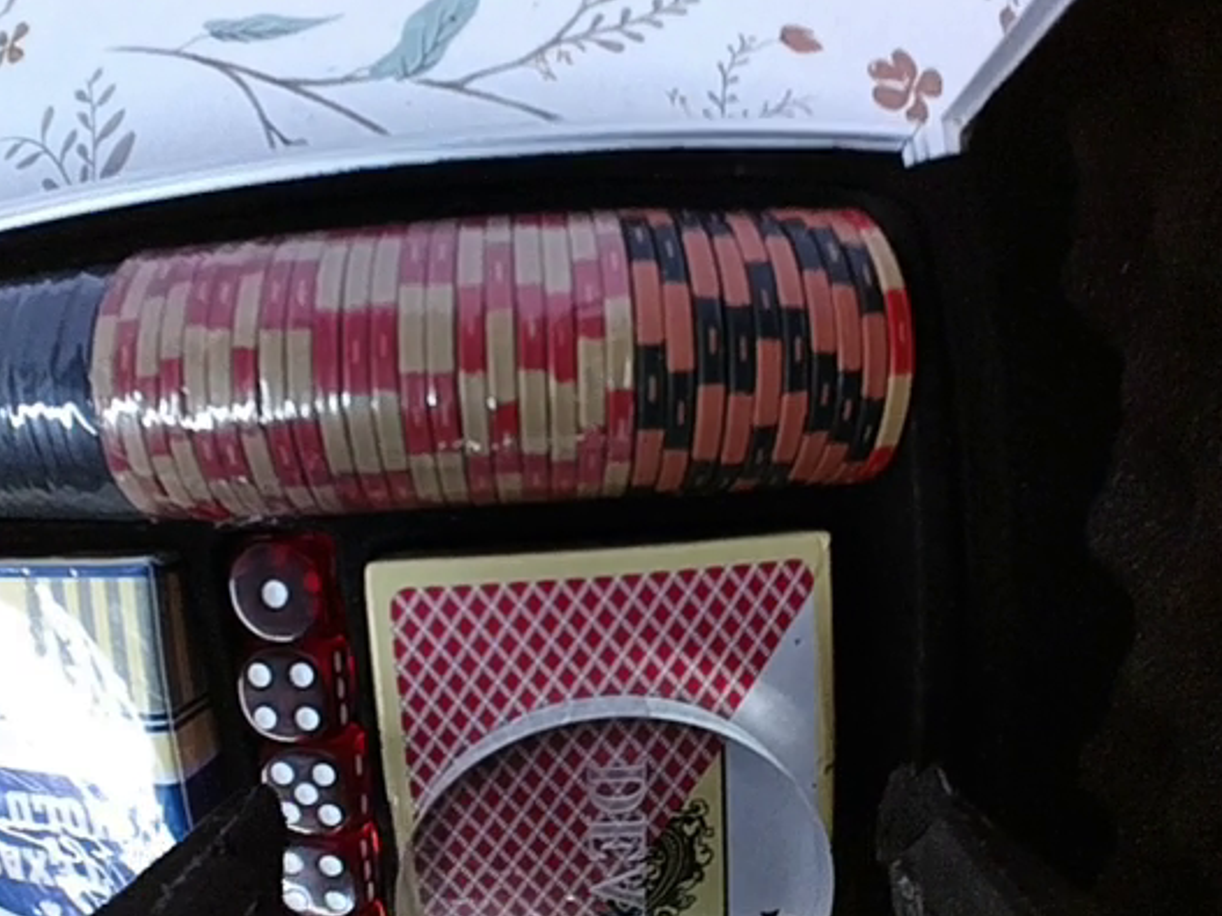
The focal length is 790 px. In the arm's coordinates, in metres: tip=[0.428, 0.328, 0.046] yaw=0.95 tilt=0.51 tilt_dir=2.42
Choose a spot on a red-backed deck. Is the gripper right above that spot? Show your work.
Red-backed deck: pixel (608, 655)
Spot straight below the gripper: (584, 812)
Error right in the picture ≈ 0.004 m
Error up in the picture ≈ 0.022 m
Picture right, in the arm's axes = (cos(yaw), sin(yaw)) = (cos(0.95), sin(0.95)) = (0.582, 0.813)
Picture up, in the arm's axes = (-sin(yaw), cos(yaw)) = (-0.813, 0.582)
Move = error right · picture right + error up · picture up = 0.004 · (0.582, 0.813) + 0.022 · (-0.813, 0.582) = (-0.016, 0.016) m
Target = tip + move = (0.428, 0.328) + (-0.016, 0.016) = (0.412, 0.344) m
Length of the move = √((-0.016)² + 0.016²) = 0.023 m
Lined up (within 0.02 m)? 0.023 ≥ 0.02, so no
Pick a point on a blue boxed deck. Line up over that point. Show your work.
Blue boxed deck: pixel (28, 759)
Spot straight below the gripper: (584, 812)
Error right in the picture ≈ -0.088 m
Error up in the picture ≈ 0.002 m
Picture right, in the arm's axes = (cos(yaw), sin(yaw)) = (cos(0.95), sin(0.95)) = (0.582, 0.813)
Picture up, in the arm's axes = (-sin(yaw), cos(yaw)) = (-0.813, 0.582)
Move = error right · picture right + error up · picture up = -0.088 · (0.582, 0.813) + 0.002 · (-0.813, 0.582) = (-0.053, -0.070) m
Target = tip + move = (0.428, 0.328) + (-0.053, -0.070) = (0.375, 0.258) m
Length of the move = √((-0.053)² + (-0.070)²) = 0.088 m
Lined up before the move (within 0.02 m)? 0.088 ≥ 0.02, so no
